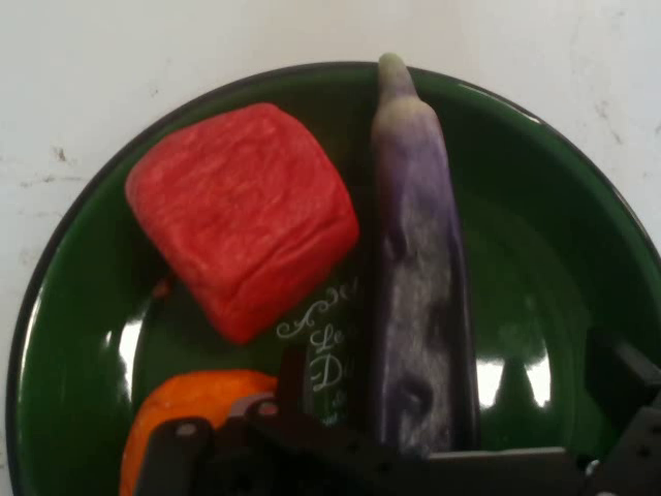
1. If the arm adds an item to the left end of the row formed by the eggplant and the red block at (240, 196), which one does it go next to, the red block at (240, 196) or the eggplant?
the red block
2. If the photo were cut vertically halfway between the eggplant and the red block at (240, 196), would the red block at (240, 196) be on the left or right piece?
left
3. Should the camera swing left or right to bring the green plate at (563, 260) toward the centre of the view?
right
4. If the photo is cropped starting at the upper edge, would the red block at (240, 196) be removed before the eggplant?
yes
